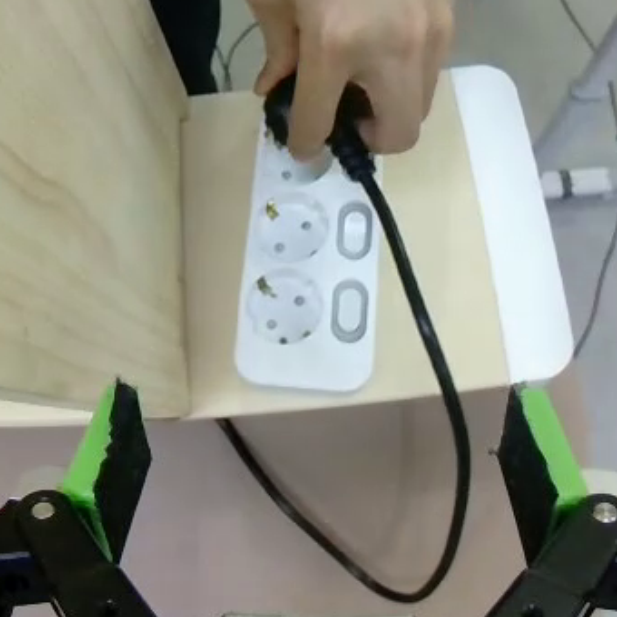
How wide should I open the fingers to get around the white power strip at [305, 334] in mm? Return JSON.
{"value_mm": 68}
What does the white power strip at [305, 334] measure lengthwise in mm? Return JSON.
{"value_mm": 122}
